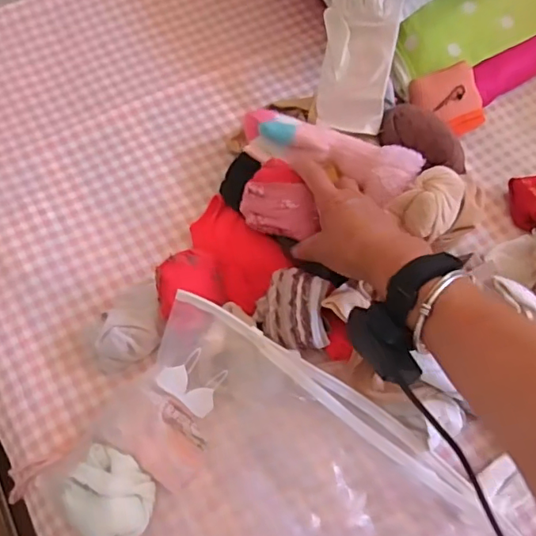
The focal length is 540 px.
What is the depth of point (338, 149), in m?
0.55
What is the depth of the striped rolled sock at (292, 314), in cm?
50.5
